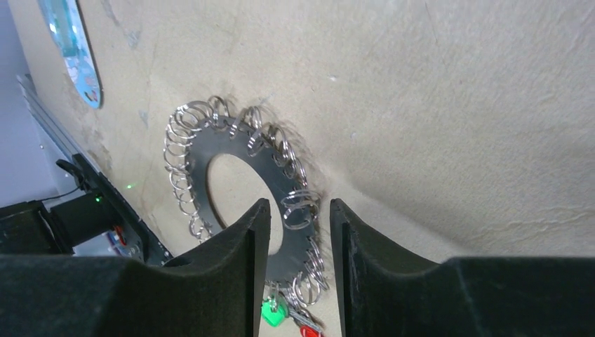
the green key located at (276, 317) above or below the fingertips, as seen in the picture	below
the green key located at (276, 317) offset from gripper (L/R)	left by 22 millimetres
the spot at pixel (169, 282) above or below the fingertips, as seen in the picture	below
